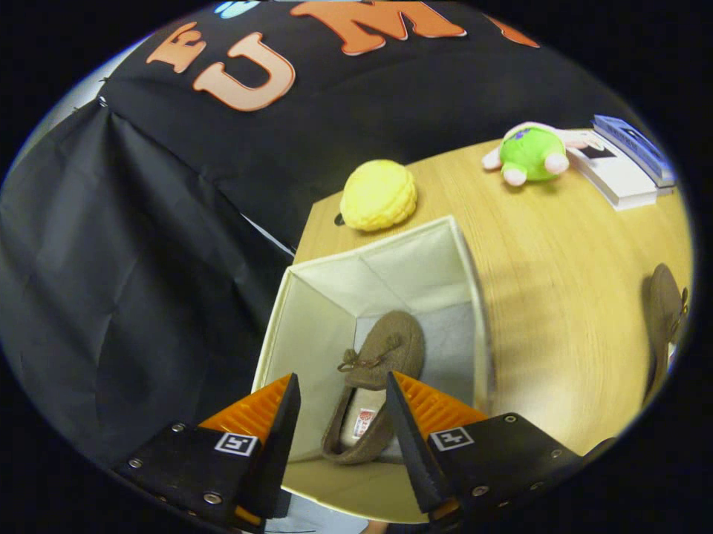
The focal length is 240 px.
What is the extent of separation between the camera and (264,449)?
6.1 cm

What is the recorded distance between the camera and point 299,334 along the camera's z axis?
0.250 metres

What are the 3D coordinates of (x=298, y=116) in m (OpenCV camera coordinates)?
(-0.152, -0.488, 0.542)

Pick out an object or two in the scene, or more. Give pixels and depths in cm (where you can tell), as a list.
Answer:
- table (564,297)
- open cream fabric storage box (318,297): 29.2 cm
- yellow plush ball (378,193): 40.3 cm
- brown moccasin shoe (378,363)

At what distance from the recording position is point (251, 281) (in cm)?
80.1

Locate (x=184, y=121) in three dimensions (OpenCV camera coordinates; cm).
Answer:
(-55.9, -57.8, 51.0)

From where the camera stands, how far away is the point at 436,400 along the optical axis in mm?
101

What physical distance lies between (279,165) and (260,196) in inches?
6.53

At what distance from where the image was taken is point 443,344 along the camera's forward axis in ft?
0.926

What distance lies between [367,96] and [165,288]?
837mm

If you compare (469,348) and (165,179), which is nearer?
(469,348)

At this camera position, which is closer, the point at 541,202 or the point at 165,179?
the point at 541,202

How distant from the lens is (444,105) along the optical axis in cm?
45.2

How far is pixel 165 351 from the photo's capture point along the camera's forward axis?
520mm

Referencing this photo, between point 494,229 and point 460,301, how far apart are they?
15.3 cm

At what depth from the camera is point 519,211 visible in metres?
0.321

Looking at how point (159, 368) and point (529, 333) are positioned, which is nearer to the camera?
point (529, 333)

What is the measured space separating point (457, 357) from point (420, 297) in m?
0.101
